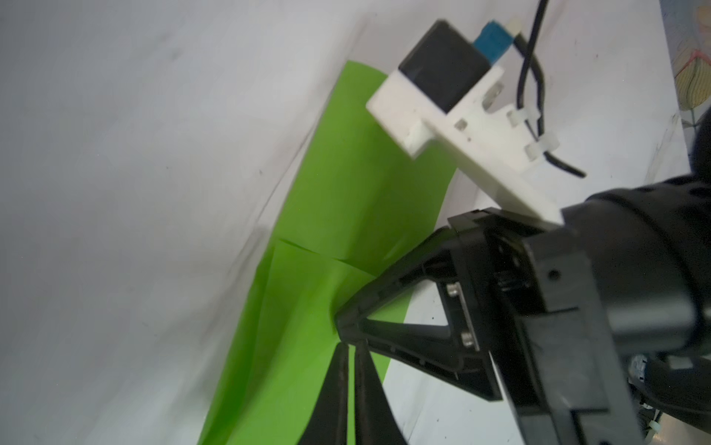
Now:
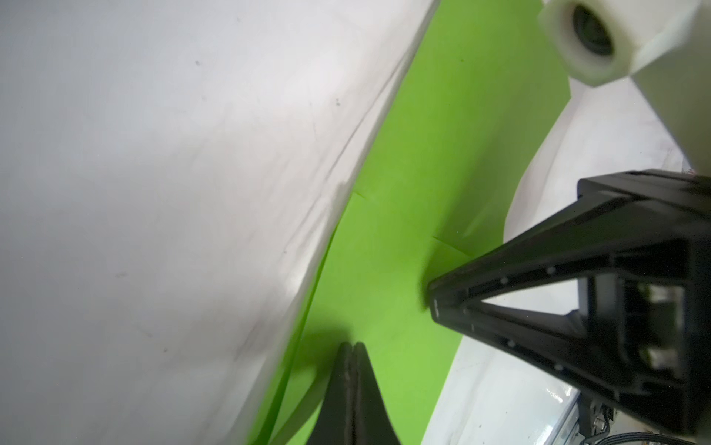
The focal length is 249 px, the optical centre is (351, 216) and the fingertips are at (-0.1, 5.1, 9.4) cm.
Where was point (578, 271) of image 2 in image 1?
[411, 281]
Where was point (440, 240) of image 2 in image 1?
[351, 264]
